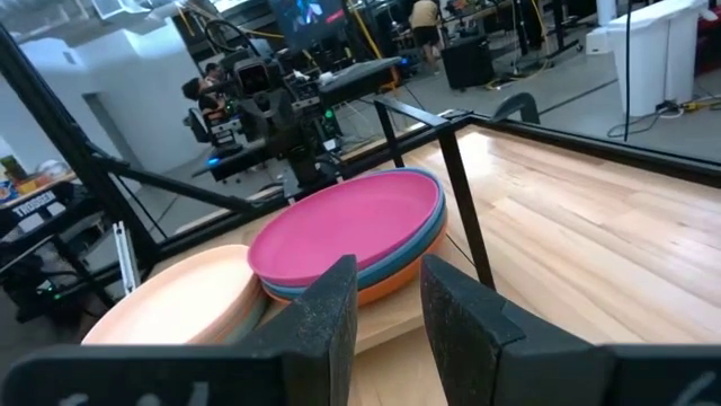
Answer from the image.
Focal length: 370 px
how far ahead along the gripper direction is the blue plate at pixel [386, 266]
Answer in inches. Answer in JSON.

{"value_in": 5.8}

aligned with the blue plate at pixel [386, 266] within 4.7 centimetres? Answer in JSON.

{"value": false}

